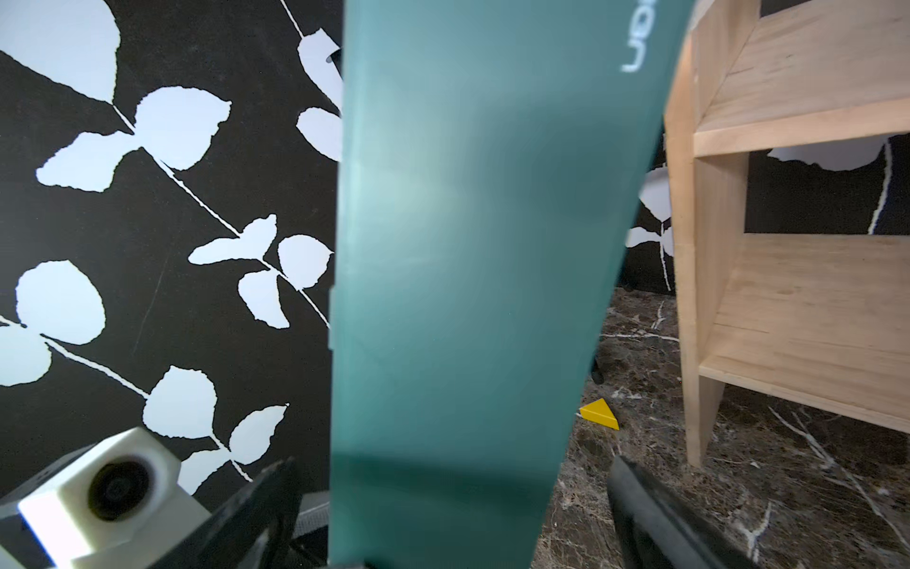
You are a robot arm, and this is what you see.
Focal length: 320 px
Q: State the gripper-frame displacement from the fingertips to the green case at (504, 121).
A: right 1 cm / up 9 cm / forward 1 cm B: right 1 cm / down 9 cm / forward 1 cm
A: A
